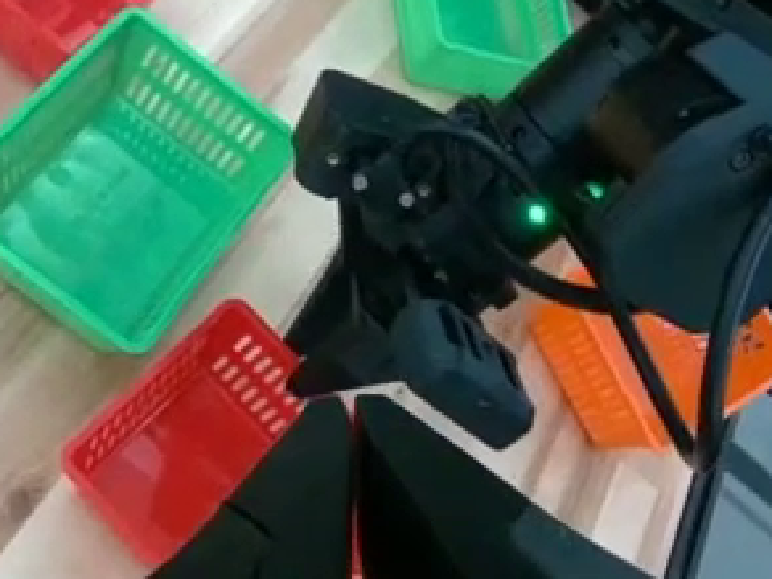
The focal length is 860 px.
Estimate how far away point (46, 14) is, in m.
0.481
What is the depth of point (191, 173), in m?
0.481
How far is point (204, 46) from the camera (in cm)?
52.5
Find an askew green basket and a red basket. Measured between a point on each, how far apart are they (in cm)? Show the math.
Askew green basket: pixel (107, 196), depth ≈ 45.6 cm
Red basket: pixel (165, 453), depth ≈ 41.7 cm
Offset across the image ≈ 13.3 cm
Depth offset = 45.6 - 41.7 = 3.9 cm
Distance = sqrt(offset across the image^2 + depth offset^2) = sqrt(13.3^2 + 3.9^2) = 13.9 cm
